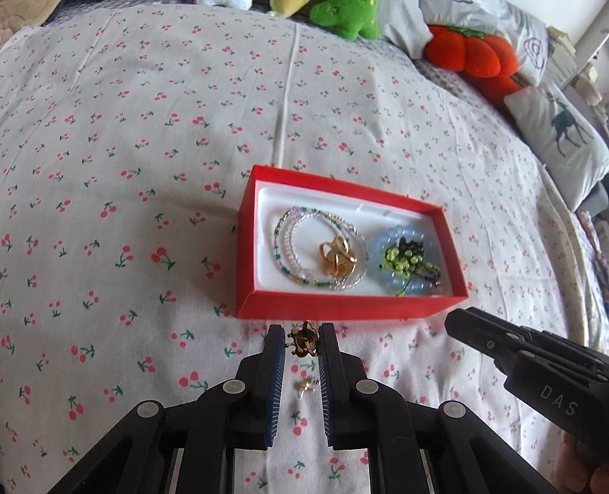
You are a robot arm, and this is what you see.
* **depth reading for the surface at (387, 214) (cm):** 25.2
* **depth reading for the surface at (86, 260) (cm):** 17.0
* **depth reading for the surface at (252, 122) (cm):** 28.8
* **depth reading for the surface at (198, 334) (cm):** 18.5
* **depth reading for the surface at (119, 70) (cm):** 25.5
